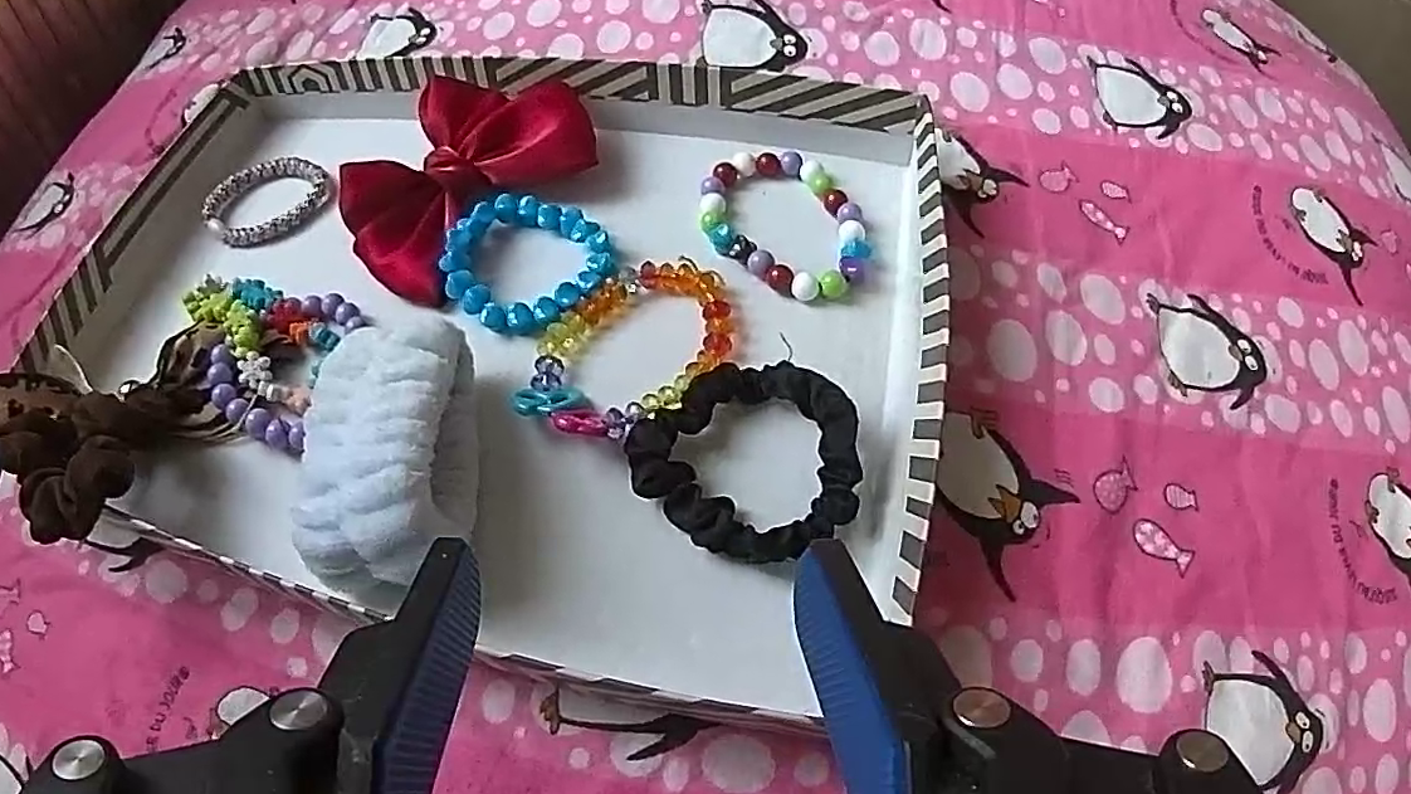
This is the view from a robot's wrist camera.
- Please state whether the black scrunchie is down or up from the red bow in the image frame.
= down
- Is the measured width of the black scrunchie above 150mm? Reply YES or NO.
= NO
